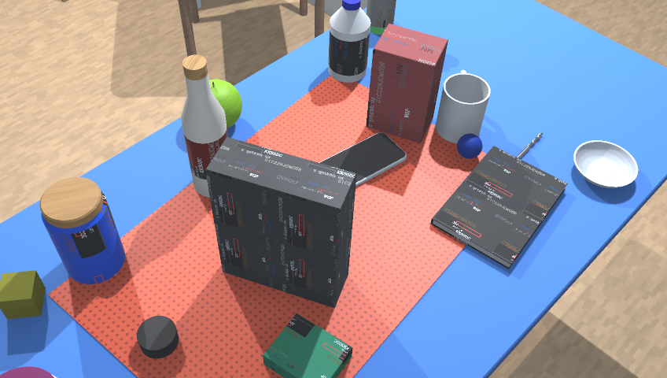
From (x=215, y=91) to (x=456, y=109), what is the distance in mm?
376

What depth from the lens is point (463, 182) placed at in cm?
103.0

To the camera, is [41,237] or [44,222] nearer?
[44,222]

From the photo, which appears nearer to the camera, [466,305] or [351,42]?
[466,305]

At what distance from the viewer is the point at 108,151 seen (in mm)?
1956

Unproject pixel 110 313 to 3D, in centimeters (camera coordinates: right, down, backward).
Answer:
(-29.0, 16.1, -88.3)

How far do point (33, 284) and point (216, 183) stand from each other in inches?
11.35

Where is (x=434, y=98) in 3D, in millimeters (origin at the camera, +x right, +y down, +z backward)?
(161, -144, -1083)

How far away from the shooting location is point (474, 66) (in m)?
1.233

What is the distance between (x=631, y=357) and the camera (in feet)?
5.194

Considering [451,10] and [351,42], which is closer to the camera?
[351,42]

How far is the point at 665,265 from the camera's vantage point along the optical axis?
1756mm

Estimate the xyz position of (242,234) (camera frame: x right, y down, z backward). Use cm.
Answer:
(-11.3, 5.6, -84.1)

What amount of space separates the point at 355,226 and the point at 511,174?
26.0 centimetres

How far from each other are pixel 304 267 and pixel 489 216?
304 millimetres

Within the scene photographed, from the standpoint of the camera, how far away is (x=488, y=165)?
1054 mm

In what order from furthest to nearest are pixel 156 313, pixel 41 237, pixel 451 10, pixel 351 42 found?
pixel 451 10 > pixel 351 42 > pixel 41 237 > pixel 156 313

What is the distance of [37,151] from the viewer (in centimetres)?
194.8

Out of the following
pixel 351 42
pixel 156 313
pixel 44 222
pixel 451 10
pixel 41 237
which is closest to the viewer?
pixel 44 222

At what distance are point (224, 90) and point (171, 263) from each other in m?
0.291

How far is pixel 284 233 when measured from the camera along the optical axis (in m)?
0.809

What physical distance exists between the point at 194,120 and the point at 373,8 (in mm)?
494

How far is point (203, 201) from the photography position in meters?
1.008
